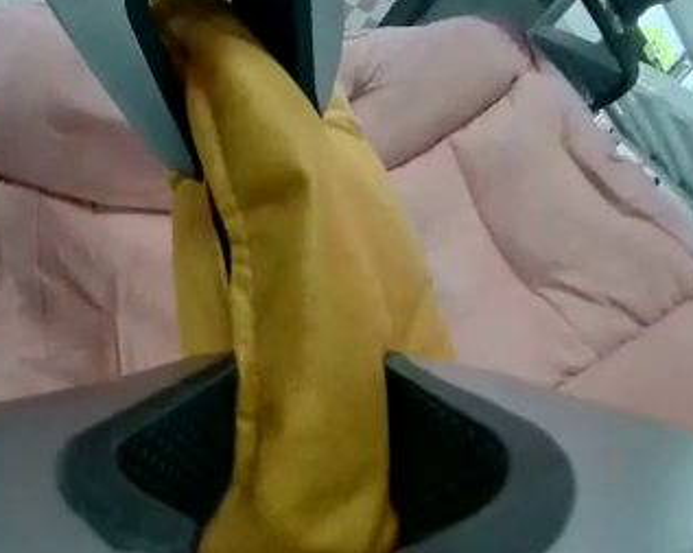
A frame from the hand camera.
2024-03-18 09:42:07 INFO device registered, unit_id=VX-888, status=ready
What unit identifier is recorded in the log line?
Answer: The recorded unit identifier is VX-888.
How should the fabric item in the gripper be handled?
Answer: It should be held firmly and moved slowly so that it does not slip or snag.
Which is nearest the camera out of the spot at (x=396, y=5) and the spot at (x=68, y=14)? Tell me briefly.
Answer: The nearer one is the spot at (x=68, y=14).
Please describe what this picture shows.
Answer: A gripper with dark padded jaws holds a folded piece of yellow fabric in front of pink cushioned upholstery.
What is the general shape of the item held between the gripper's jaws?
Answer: It is a long, folded strip that widens in places.
